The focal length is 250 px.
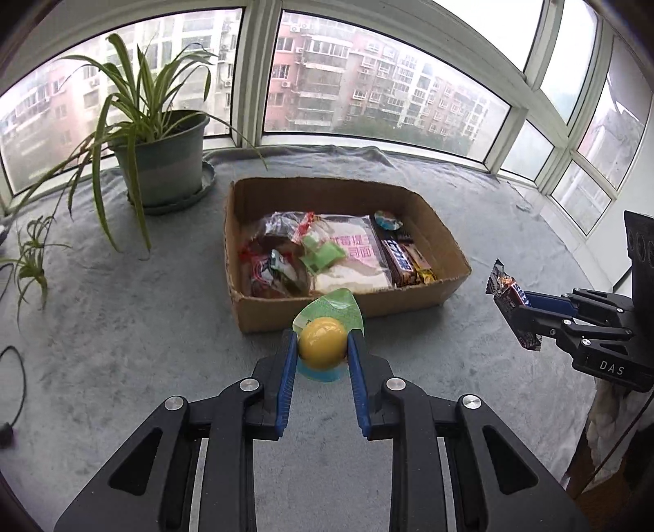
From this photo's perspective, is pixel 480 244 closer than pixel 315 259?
No

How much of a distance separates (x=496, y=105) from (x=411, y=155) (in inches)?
17.32

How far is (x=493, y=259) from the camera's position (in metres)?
0.392

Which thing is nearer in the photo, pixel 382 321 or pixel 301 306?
pixel 301 306

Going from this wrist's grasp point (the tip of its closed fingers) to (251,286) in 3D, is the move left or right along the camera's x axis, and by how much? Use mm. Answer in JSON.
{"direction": "left", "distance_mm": 63}

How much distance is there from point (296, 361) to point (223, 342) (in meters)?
0.138

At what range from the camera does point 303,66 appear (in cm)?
38.5

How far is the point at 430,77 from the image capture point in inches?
18.22

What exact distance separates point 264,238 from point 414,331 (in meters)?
0.190

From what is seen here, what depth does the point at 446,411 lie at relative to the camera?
6.5 centimetres

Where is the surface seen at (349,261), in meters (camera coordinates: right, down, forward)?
(0.028, -0.010, 0.255)

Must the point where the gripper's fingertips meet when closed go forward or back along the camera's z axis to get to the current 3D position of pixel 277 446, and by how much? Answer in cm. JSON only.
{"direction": "forward", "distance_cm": 3.5}

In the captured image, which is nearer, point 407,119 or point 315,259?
point 315,259

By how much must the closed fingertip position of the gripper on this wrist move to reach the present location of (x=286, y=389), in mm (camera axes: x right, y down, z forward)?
(-12, 6, -50)

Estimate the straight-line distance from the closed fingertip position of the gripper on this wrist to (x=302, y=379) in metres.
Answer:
0.100

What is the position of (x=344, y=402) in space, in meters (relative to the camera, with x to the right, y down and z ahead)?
(0.020, 0.116, 0.201)

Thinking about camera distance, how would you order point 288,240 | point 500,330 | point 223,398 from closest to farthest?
point 223,398 < point 288,240 < point 500,330

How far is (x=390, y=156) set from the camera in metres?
0.580

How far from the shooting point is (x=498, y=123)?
0.636 m

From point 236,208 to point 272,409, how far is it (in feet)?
0.880

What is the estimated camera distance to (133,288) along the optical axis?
0.728ft

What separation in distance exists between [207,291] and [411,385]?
0.227 meters

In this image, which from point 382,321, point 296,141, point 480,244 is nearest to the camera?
point 382,321

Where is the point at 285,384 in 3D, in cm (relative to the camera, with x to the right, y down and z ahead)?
(-1.3, 3.9, 8.0)

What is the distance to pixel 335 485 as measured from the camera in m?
0.150

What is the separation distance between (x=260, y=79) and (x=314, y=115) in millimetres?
168

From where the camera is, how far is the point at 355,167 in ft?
1.604
